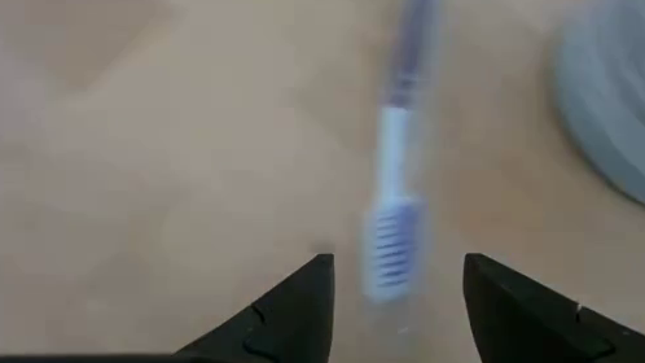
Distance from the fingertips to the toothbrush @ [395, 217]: 4.0 cm.
